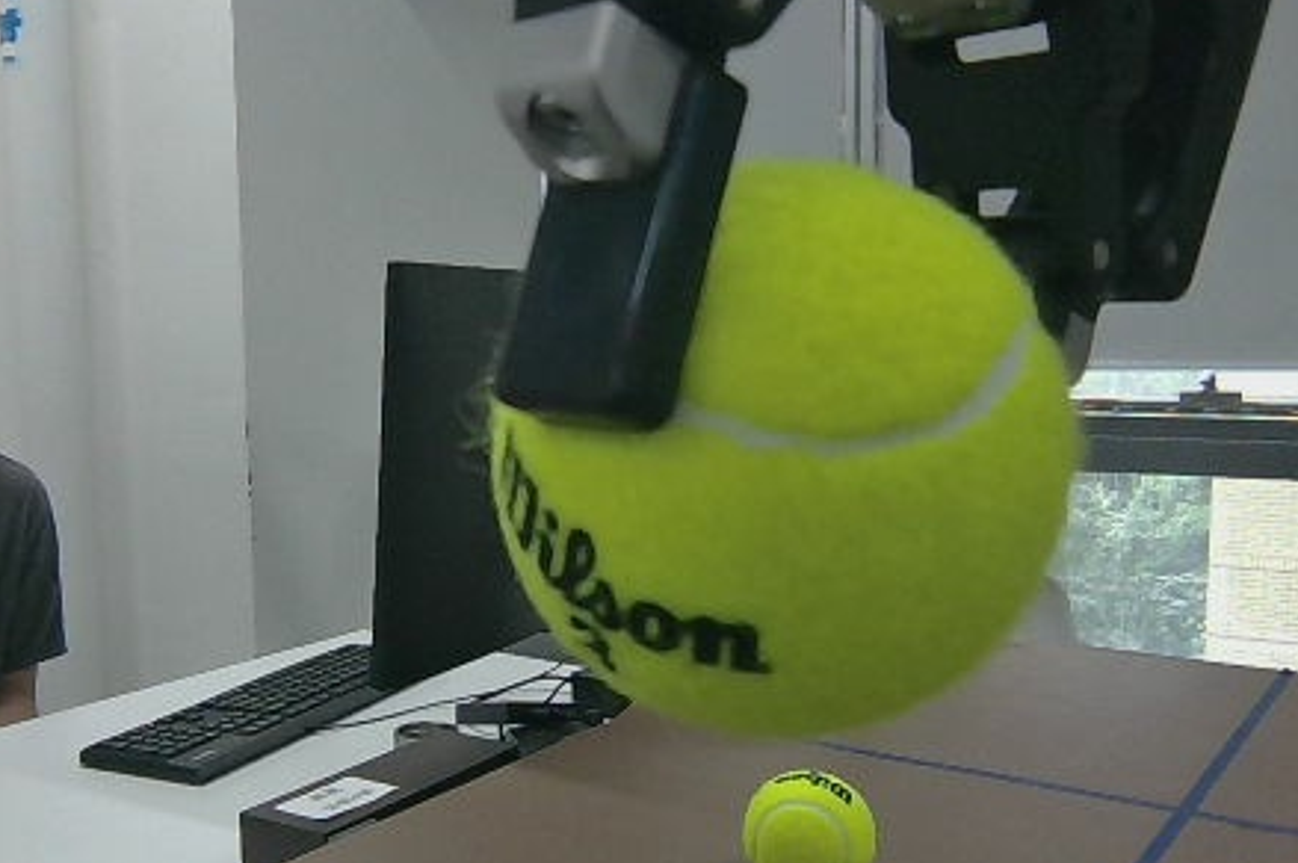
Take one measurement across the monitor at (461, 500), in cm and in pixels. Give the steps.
True span ~ 31.5 cm
Endpoints: (455, 666), (471, 267)
Span in the image = sqrt((471 - 455)**2 + (666 - 267)**2) = 399 px
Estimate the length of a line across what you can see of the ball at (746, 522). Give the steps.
True span ~ 9.0 cm
Endpoints: (594, 670), (1013, 266)
Span in the image = sqrt((1013 - 594)**2 + (670 - 266)**2) = 582 px
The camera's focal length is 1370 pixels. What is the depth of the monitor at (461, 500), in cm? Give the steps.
Distance from the camera = focal length * true span / span in the image = 1370 * 31.5 / 399 = 108.2 cm
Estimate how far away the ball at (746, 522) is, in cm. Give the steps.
Distance from the camera = focal length * true span / span in the image = 1370 * 9.0 / 582 = 21.2 cm
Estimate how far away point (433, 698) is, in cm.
141.1
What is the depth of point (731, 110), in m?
0.196
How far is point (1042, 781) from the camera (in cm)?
89.5
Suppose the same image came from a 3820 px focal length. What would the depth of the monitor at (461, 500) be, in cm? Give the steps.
Distance from the camera = focal length * true span / span in the image = 3820 * 31.5 / 399 = 301.6 cm
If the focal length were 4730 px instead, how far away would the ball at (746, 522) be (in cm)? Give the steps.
Distance from the camera = focal length * true span / span in the image = 4730 * 9.0 / 582 = 73.1 cm
